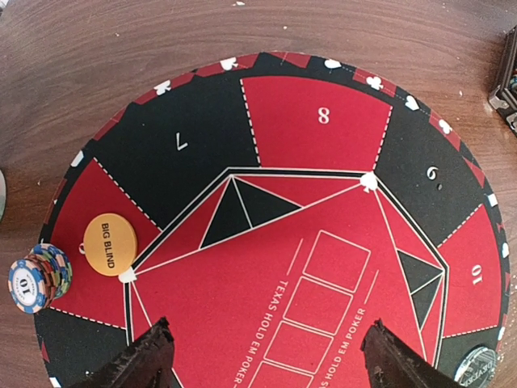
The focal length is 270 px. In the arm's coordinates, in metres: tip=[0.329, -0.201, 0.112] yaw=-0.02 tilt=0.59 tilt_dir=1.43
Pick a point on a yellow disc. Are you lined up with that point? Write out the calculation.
Yellow disc: pixel (110, 238)
Going straight down, the gripper lands at: (259, 294)
Error right in the image ≈ -0.116 m
Error up in the image ≈ 0.038 m
Image right, in the arm's axes = (cos(yaw), sin(yaw)) = (cos(-0.02), sin(-0.02)) = (1.000, -0.020)
Image up, in the arm's axes = (-sin(yaw), cos(yaw)) = (0.020, 1.000)
Move = error right × image right + error up × image up = -0.116 × (1.000, -0.020) + 0.038 × (0.020, 1.000) = (-0.115, 0.040) m
New position = tip + move = (0.329, -0.201) + (-0.115, 0.040) = (0.214, -0.161) m
Distance to move = √((-0.115)² + 0.040²) = 0.122 m
Lined up (within 0.02 m)? 0.122 ≥ 0.02, so no
